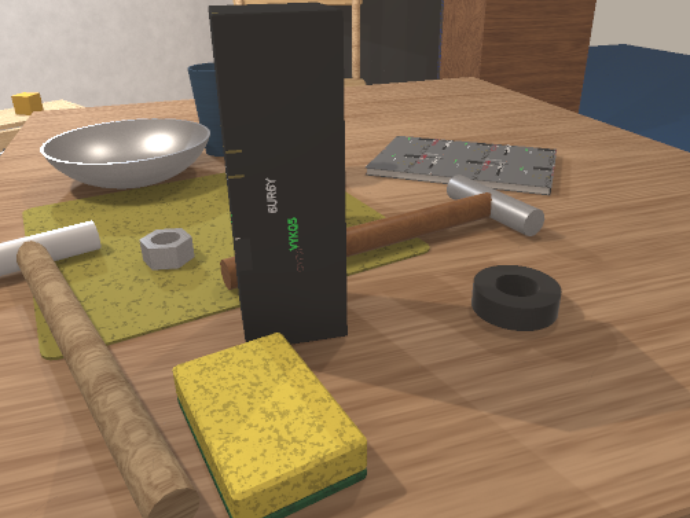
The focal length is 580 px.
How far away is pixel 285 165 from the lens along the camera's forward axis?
335 mm

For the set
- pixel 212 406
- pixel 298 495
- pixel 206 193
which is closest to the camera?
pixel 298 495

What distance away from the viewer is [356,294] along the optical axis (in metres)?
0.456

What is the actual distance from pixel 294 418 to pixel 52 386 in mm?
170

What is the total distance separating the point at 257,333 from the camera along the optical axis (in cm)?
38.4

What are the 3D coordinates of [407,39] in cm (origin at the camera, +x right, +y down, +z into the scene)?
(22.7, -80.1, 207.2)

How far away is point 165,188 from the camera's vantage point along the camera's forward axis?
66.1 centimetres

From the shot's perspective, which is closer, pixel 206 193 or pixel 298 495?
pixel 298 495

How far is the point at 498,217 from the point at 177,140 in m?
0.431

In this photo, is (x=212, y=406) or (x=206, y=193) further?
(x=206, y=193)

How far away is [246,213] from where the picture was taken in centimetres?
34.4

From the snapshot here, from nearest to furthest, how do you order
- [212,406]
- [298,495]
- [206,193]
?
[298,495] < [212,406] < [206,193]

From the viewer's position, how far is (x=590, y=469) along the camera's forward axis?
0.994 ft

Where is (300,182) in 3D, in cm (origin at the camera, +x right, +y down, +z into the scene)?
(-2.7, -4.6, 34.2)

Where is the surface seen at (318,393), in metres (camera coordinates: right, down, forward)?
(-0.015, 0.073, 0.316)

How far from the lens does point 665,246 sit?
20.56 inches

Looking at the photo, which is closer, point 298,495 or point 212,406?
point 298,495

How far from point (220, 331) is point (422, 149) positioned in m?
0.440

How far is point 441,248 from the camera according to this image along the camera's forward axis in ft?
1.724

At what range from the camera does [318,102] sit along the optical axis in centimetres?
32.3

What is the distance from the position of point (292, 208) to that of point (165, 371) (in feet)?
0.445

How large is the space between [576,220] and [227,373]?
1.303 ft

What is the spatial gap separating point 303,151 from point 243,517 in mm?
193
